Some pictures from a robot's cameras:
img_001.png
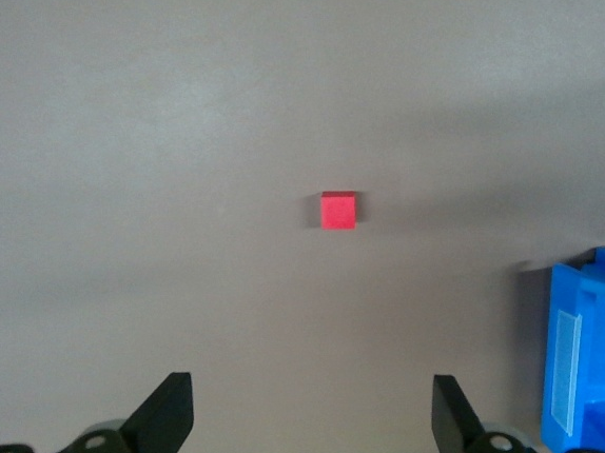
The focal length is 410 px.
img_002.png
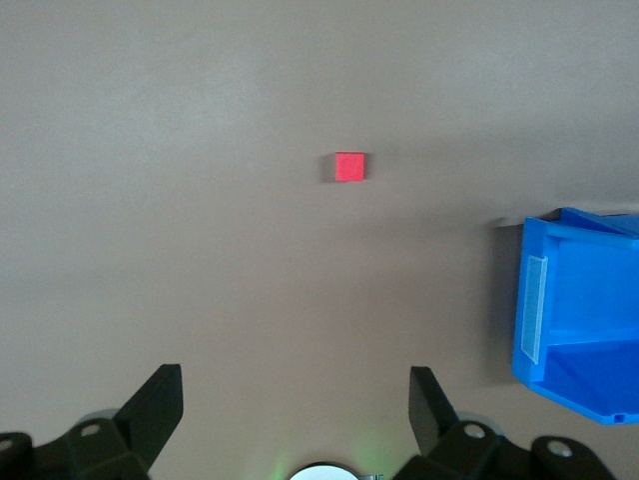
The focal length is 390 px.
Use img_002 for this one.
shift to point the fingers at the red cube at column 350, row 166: 46 millimetres right; 132 millimetres up
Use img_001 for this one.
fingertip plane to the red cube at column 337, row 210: 262 millimetres
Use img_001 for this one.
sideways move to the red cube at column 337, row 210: 7 millimetres right
